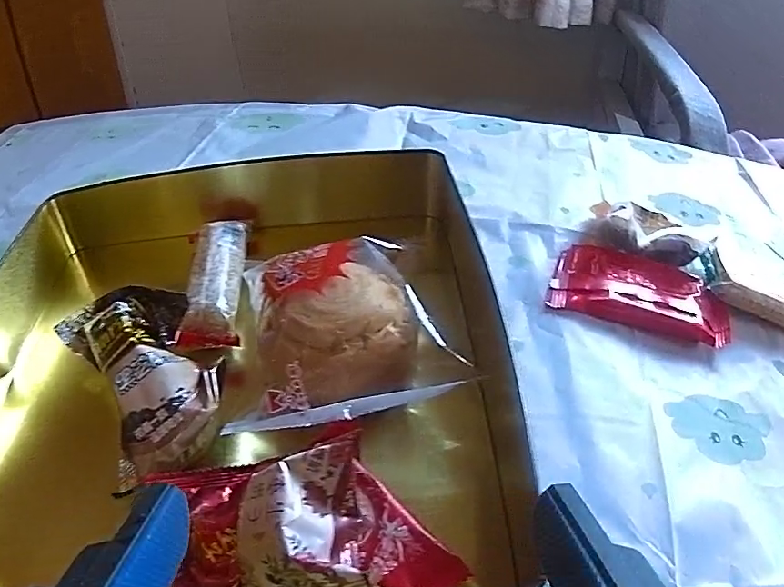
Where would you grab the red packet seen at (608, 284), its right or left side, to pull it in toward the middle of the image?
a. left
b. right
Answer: a
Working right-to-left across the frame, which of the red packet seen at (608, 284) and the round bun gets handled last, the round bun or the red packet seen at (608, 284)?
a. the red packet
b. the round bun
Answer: b
